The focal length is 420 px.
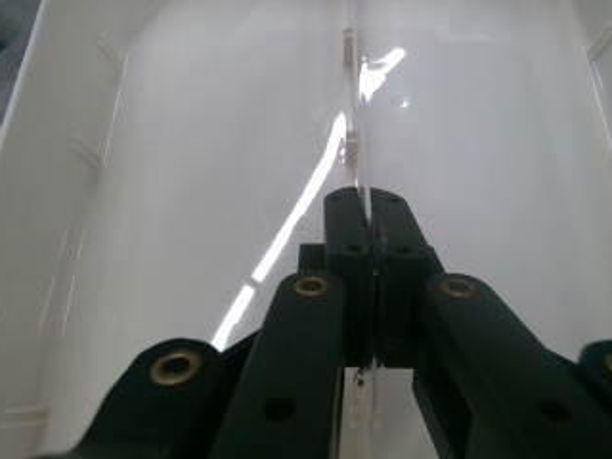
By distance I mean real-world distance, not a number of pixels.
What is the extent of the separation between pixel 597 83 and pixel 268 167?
15.8 cm

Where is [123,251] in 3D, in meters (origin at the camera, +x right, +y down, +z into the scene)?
(-0.078, 0.009, 0.184)

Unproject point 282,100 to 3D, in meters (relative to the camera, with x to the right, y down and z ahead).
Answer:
(-0.011, -0.061, 0.199)

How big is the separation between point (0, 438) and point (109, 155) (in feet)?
0.388

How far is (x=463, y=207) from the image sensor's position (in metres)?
0.175

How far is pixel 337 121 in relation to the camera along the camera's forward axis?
0.192 meters

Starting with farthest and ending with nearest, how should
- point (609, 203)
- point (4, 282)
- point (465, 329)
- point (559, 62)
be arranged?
point (559, 62), point (609, 203), point (4, 282), point (465, 329)

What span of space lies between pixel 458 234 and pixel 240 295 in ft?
0.311

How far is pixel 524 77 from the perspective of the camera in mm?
189

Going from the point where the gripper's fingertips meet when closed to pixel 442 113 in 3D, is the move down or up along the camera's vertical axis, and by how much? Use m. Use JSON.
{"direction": "up", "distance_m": 0.056}

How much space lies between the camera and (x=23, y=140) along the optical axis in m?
0.161

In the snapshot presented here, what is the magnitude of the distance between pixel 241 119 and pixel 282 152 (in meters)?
0.026

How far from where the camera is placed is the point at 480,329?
0.066 meters

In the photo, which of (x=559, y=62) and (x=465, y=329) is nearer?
(x=465, y=329)

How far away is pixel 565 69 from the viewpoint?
0.617 ft

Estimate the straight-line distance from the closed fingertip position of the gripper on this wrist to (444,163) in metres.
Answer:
0.089

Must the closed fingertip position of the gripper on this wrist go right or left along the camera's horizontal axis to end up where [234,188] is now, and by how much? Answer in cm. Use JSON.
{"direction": "left", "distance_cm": 4.9}

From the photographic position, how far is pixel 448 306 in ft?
0.240

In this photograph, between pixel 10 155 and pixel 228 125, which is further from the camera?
pixel 228 125

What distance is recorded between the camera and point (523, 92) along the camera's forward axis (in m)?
0.187

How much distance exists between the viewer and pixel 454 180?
0.179m

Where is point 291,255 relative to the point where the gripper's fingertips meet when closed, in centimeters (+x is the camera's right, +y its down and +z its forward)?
(-2.3, 0.9, 6.5)

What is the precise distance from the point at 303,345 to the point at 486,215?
0.445ft

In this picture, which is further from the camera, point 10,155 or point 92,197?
point 92,197

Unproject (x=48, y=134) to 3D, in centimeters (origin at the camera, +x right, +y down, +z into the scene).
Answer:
(-10.3, -3.8, 17.4)

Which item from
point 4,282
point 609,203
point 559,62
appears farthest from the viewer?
point 559,62

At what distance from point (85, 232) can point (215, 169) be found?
0.063 m
